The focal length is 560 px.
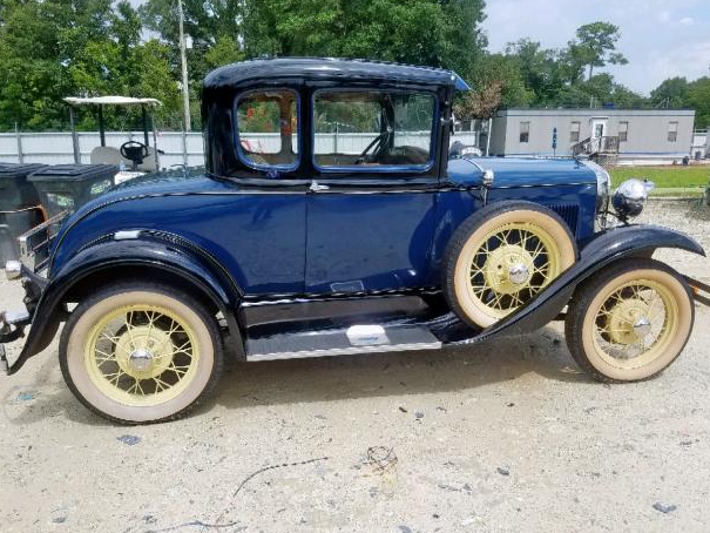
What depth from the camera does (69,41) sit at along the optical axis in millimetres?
25223

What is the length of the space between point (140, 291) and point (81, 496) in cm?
108

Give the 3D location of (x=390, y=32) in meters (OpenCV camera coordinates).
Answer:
(1.53, -10.24, 24.60)

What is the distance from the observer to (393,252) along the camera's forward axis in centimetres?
363

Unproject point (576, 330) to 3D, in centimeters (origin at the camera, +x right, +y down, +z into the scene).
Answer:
(144, 42, 366)

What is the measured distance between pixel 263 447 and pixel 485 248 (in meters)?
1.85

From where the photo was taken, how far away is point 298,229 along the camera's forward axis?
3.45 metres

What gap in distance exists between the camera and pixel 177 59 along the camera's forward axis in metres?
36.2

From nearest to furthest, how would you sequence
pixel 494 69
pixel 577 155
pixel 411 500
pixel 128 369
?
pixel 411 500, pixel 128 369, pixel 577 155, pixel 494 69

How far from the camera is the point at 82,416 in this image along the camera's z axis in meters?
3.44

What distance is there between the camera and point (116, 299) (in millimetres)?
3152

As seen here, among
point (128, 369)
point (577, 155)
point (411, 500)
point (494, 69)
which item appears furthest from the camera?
point (494, 69)

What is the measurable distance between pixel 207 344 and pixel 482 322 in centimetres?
171

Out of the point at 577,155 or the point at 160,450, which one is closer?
the point at 160,450

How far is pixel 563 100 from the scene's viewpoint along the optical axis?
57.4 metres

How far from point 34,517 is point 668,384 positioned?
383cm

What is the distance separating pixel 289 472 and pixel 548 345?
255 cm

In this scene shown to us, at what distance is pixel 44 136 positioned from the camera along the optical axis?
1744 cm

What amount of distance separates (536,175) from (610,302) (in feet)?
3.30

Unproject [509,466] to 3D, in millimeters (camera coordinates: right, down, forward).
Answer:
(808, 1045, 2936)

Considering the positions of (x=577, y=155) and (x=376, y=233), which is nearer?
(x=376, y=233)

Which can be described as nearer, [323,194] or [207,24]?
[323,194]

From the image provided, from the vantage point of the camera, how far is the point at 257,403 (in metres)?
3.63
